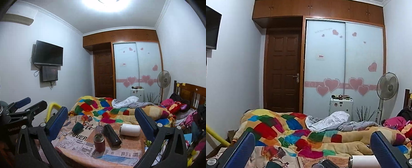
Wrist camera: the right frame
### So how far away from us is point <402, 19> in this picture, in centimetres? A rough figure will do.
166 cm

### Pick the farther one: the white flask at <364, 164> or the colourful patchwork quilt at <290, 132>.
the colourful patchwork quilt

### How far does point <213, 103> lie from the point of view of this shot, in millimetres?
1422 mm

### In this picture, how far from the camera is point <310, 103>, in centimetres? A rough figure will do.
247 cm

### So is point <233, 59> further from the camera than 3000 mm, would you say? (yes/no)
no

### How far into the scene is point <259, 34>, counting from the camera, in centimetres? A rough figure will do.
288 cm

